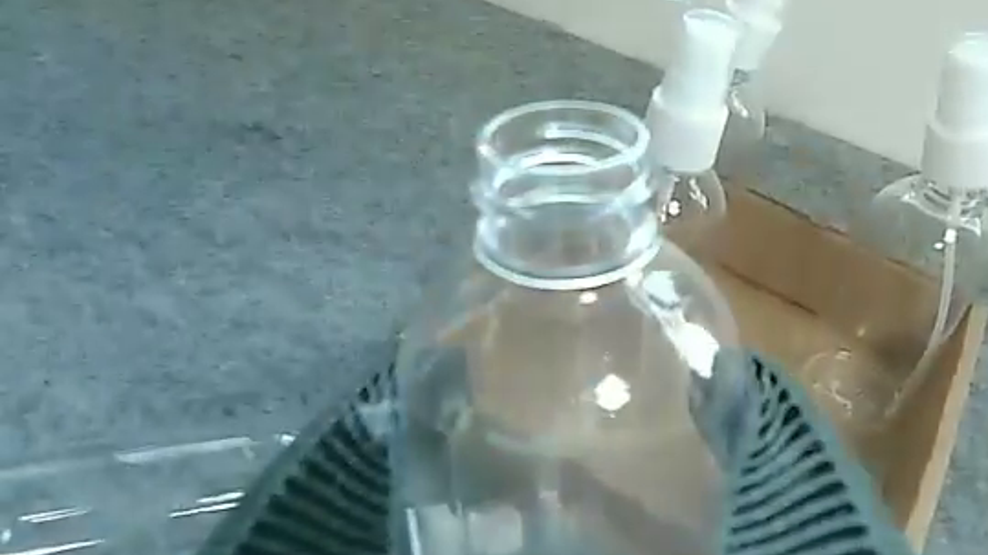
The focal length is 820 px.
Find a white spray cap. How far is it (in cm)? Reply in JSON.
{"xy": [963, 156], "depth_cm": 23.6}
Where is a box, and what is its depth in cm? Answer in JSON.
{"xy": [779, 266], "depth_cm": 34.1}
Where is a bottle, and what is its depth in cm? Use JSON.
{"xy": [576, 385], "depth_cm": 9.8}
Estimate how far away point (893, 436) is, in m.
0.295
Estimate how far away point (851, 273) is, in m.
0.325
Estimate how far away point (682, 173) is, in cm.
23.2
